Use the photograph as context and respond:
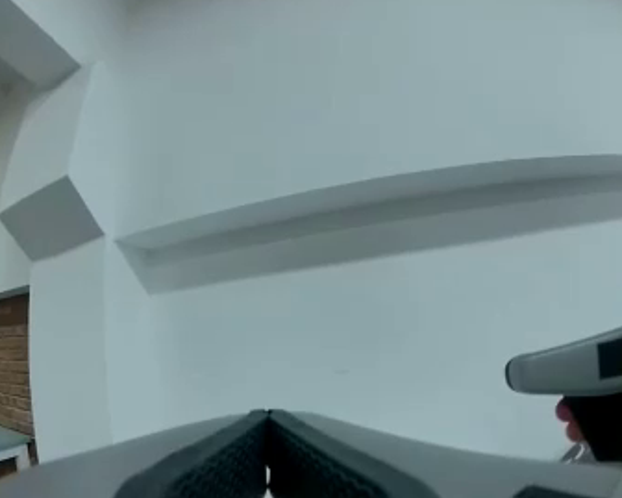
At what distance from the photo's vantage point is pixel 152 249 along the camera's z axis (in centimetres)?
78.0

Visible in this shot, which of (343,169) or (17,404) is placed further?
(17,404)

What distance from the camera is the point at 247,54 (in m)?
0.757

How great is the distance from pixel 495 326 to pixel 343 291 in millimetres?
406

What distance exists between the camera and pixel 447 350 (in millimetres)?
654

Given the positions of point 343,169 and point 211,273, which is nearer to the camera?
point 343,169

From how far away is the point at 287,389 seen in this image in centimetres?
65.7

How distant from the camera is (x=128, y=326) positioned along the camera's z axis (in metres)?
0.642

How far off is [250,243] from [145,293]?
363mm

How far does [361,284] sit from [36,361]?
98.5 centimetres

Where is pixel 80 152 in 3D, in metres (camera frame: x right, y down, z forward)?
(-0.589, -0.270, 0.567)

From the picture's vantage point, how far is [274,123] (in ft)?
2.219

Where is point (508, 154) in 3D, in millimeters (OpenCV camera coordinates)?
(468, -225, 602)

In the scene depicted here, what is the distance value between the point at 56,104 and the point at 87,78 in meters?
0.139

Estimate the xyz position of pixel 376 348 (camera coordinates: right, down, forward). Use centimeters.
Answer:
(16.7, 24.4, 66.9)

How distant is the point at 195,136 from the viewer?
2.281 feet

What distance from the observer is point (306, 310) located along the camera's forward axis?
70.7 centimetres

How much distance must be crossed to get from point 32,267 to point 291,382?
0.899 metres

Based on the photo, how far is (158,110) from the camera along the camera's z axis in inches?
29.18

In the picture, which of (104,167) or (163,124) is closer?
(104,167)

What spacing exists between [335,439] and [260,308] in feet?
2.151
